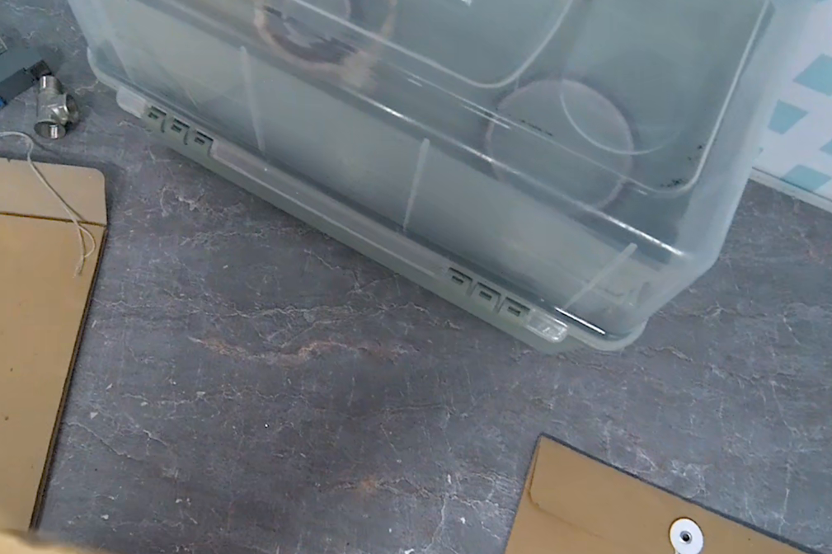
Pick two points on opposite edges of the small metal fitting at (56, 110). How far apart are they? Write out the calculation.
Actual size ≈ 5.5 cm
Edge pixels: (55, 140), (58, 79)
Apparent size = √((58 − 55)² + (140 − 79)²) = 61 px
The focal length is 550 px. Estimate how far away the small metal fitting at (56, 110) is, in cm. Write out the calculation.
Distance from the camera = focal length × actual size ÷ apparent size = 550 × 5.5 ÷ 61 = 49.6 cm
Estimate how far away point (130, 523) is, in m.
0.435
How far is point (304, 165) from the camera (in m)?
0.369
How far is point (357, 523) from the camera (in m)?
0.431
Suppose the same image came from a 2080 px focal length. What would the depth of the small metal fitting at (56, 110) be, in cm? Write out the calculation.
Distance from the camera = focal length × actual size ÷ apparent size = 2080 × 5.5 ÷ 61 = 187.5 cm
